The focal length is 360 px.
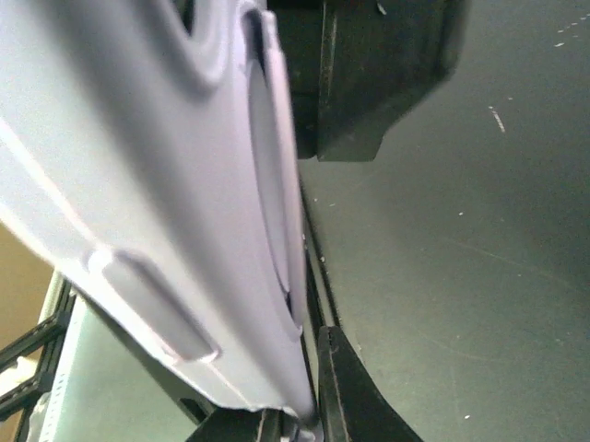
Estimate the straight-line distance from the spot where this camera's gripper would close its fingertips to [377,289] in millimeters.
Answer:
271

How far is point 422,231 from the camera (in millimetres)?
355

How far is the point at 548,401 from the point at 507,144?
229mm

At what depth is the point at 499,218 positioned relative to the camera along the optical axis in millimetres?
317

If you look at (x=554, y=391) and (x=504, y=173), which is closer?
(x=554, y=391)

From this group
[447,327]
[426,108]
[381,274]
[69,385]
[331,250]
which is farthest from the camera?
[69,385]

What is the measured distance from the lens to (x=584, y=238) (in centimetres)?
27.2

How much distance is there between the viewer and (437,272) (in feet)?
1.069

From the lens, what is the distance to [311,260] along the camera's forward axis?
0.418 meters

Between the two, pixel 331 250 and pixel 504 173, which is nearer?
pixel 504 173

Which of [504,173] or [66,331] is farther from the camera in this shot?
[66,331]

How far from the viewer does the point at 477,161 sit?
0.358 meters

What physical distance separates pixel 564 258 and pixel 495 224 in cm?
5.8

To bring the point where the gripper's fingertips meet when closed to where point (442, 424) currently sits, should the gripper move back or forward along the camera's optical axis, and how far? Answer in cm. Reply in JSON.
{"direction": "forward", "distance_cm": 17.0}

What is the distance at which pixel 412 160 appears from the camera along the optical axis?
0.407 m

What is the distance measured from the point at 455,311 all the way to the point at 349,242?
134mm

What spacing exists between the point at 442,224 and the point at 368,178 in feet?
0.378

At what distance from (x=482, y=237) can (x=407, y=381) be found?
0.141m

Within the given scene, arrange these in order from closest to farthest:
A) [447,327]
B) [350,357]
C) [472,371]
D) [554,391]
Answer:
[350,357] < [554,391] < [472,371] < [447,327]

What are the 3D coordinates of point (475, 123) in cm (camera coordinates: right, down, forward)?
(19.7, -10.5, 38.3)

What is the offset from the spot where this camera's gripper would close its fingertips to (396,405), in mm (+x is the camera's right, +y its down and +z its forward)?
(83, 115, 194)

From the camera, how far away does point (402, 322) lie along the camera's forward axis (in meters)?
0.321

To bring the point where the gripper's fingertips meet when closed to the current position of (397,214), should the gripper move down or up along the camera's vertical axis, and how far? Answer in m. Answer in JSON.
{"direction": "up", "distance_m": 0.042}

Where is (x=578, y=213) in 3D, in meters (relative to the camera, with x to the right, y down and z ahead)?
(0.228, -0.007, 0.283)

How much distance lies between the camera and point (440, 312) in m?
0.307

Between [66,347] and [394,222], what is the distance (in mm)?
625

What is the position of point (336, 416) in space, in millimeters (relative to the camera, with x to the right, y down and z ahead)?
(8, 34, 63)
